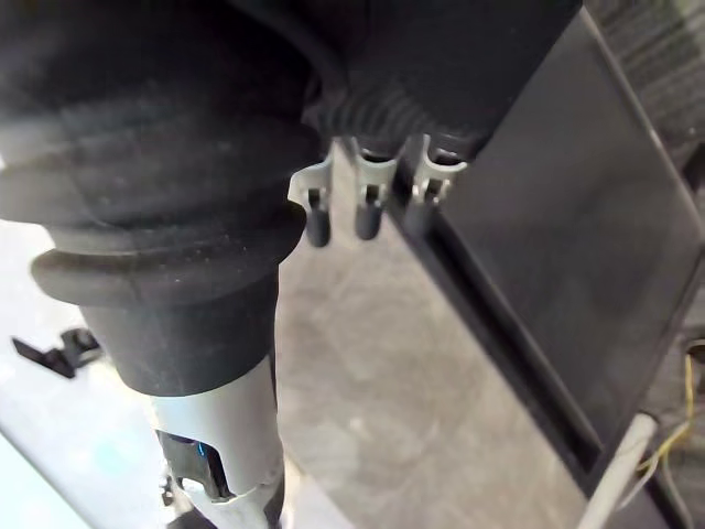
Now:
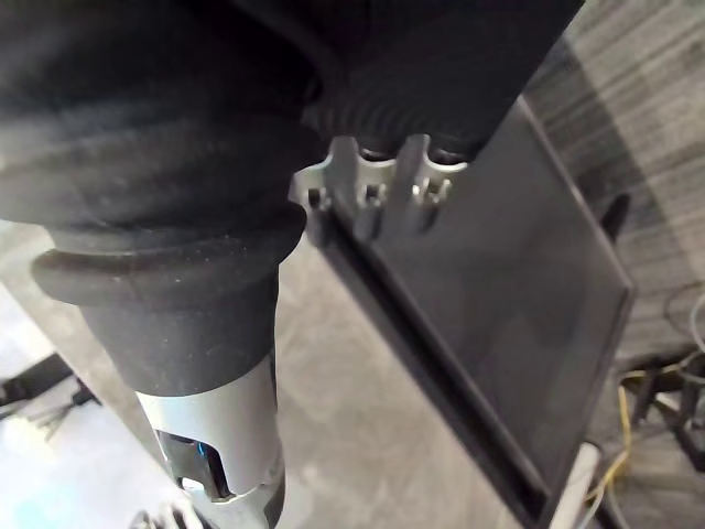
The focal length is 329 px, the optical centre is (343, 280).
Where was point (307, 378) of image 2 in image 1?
[364, 321]
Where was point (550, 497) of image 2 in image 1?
[603, 452]
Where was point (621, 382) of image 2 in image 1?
[689, 351]
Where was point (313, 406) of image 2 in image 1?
[370, 346]
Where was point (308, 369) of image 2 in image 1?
[365, 312]
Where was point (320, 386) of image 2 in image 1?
[376, 328]
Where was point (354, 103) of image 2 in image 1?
on the gripper
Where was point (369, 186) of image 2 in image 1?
on the gripper
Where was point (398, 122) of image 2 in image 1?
on the gripper
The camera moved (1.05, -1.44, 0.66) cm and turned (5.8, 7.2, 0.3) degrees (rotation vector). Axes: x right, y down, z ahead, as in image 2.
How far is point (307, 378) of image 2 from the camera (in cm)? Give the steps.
In image 1: (364, 321)
Lens distortion: small
Corrected for the turn = (364, 321) rotated by (-5.8, -7.2, -0.3) degrees = (323, 355)
Disparity in y = 355 - 378 = -23 px
Pixels from centre = 355 - 280 = 75 px
Depth = (focal length * move down - pixels from centre * move ahead) / disparity = (329 * (-1.44) - 75 * 0.66) / (-23) = (-473.76 - 49.5) / (-23) = -523.26 / (-23) = 22.8 cm
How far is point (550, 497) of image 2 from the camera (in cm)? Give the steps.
In image 1: (603, 452)
Lens distortion: small
Corrected for the turn = (603, 452) rotated by (-5.8, -7.2, -0.3) degrees = (555, 478)
Disparity in y = 478 - 497 = -19 px
Pixels from centre = 478 - 280 = 198 px
Depth = (focal length * move down - pixels from centre * move ahead) / disparity = (329 * (-1.44) - 198 * 0.66) / (-19) = (-473.76 - 130.68) / (-19) = -604.44 / (-19) = 31.8 cm
